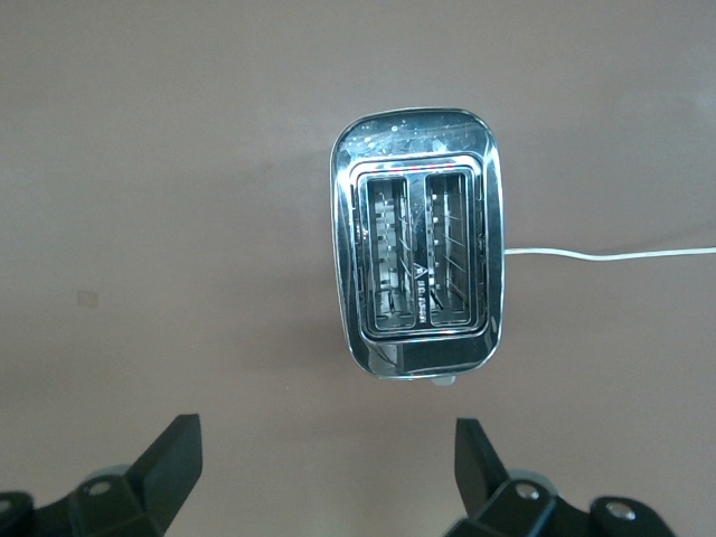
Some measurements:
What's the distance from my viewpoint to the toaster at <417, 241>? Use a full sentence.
The toaster at <417, 241> sits 15 in from the camera.

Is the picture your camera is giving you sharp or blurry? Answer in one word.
Sharp

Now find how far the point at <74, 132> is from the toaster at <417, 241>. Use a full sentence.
The distance from the toaster at <417, 241> to the point at <74, 132> is 19 in.

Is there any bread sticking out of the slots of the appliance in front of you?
No, the slots have no bread sticking out of them.

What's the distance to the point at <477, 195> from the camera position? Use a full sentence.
The camera sees the point at <477, 195> at a depth of 15 in.

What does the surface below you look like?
It is a plain, smooth, greyish-beige surface with a slight sheen.

